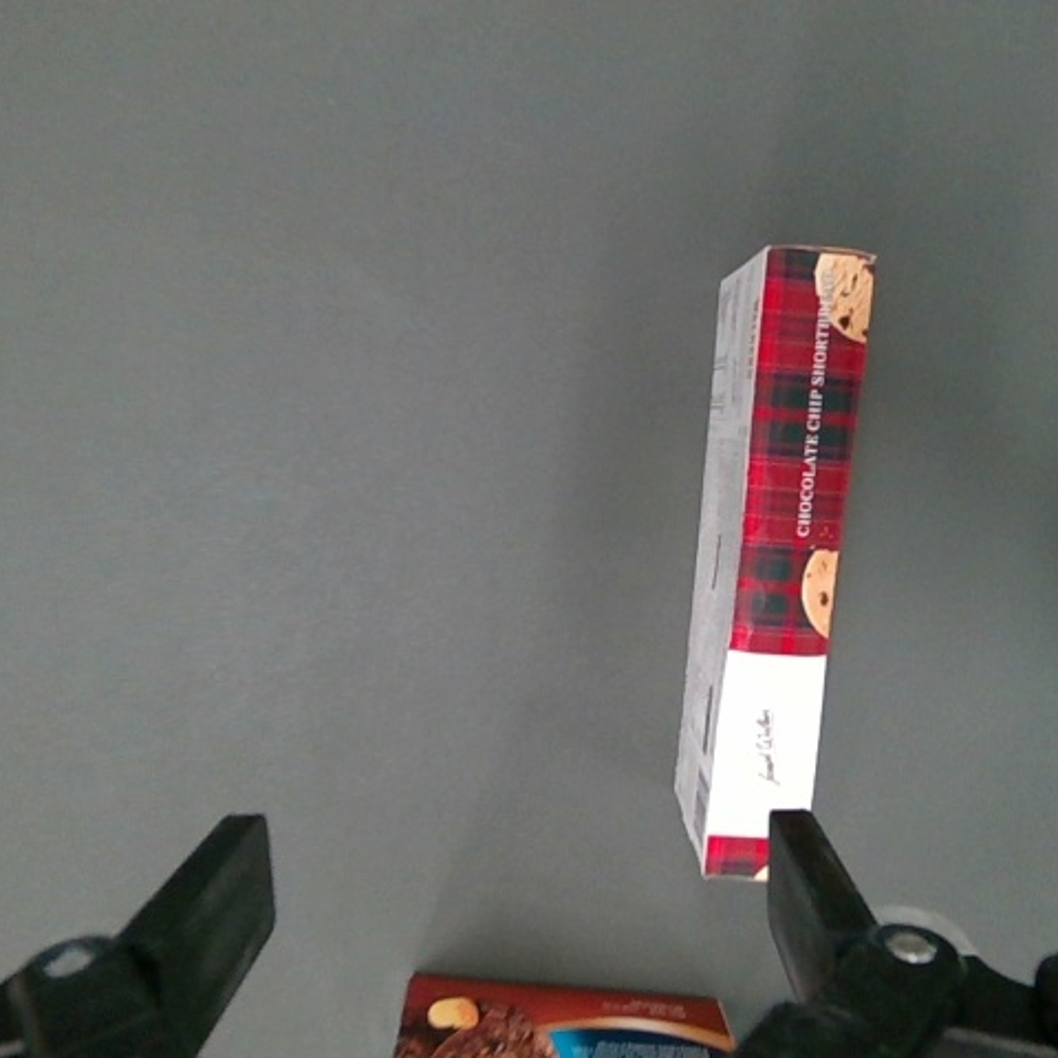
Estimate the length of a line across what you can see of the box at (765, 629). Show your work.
True size ~ 23.1 cm
Opposite edges: (743, 875), (800, 247)
Size in the image = sqrt((800 - 743)**2 + (875 - 247)**2) = 631 px
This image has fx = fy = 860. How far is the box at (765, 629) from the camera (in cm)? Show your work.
Depth = focal length * true size / size in the image = 860 * 23.1 / 631 = 31.5 cm
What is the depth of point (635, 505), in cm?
38.5
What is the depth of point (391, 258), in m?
0.363
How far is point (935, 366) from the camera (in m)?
0.386
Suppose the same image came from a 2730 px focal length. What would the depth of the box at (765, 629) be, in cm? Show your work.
Depth = focal length * true size / size in the image = 2730 * 23.1 / 631 = 99.9 cm
